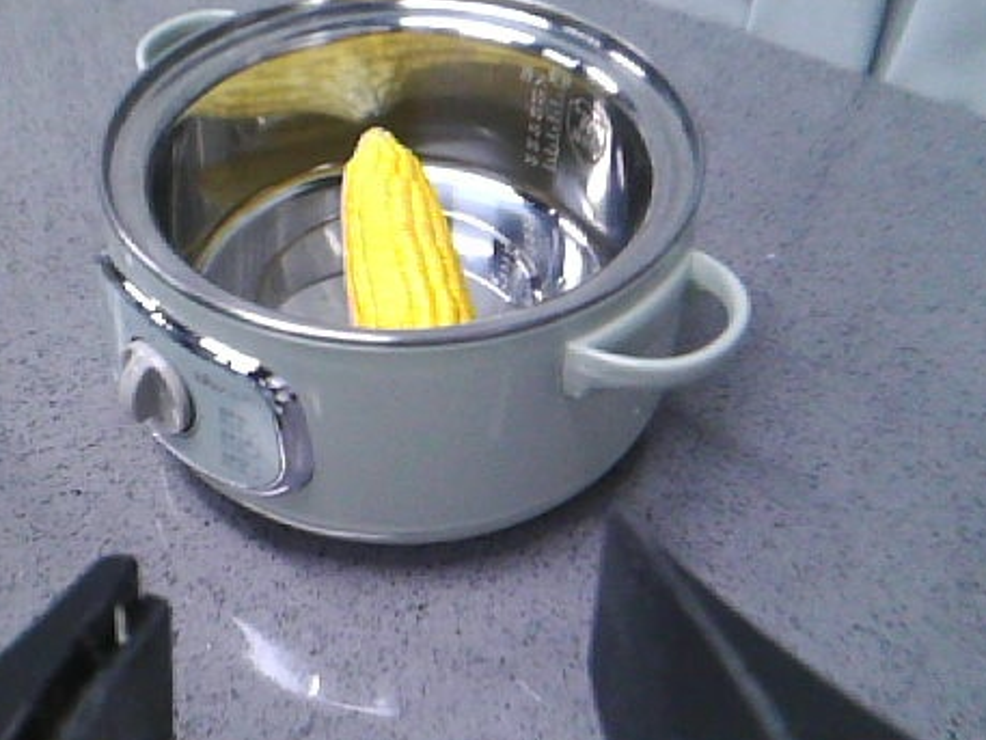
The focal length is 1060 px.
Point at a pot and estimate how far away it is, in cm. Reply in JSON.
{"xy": [426, 423], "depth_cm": 36.3}
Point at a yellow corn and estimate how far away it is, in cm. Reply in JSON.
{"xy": [398, 242], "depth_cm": 43.9}
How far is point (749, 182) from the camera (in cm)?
60.7
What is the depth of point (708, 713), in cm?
8.2
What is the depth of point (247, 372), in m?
0.361
